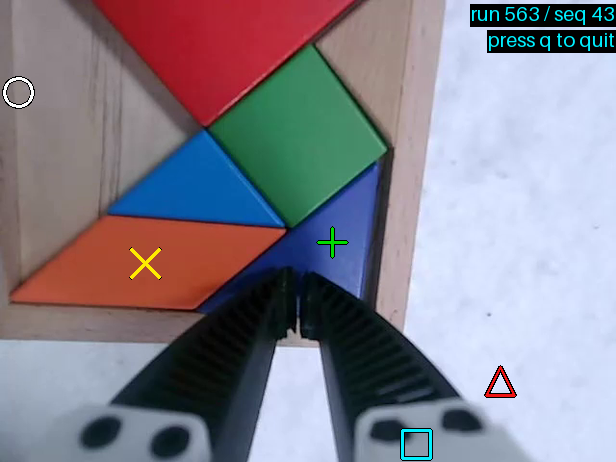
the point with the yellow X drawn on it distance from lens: 12 cm
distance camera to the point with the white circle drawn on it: 11 cm
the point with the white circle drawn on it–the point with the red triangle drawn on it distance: 17 cm
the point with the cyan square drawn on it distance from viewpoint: 7 cm
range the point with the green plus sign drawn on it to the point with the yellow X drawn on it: 5 cm
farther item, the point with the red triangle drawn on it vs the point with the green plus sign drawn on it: the point with the red triangle drawn on it
